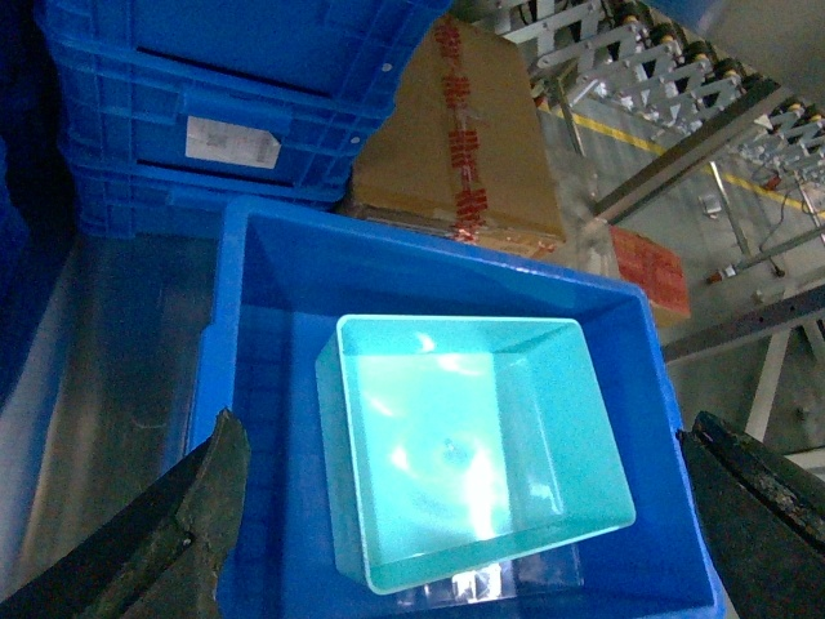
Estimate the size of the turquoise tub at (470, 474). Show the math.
Real span: about 25.0 cm
Edges: (426, 316), (495, 563)
Apparent span = sqrt((495 - 426)^2 + (563 - 316)^2) = 256 px
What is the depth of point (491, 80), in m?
0.92
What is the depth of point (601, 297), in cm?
62.0
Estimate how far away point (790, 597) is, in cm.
7.7
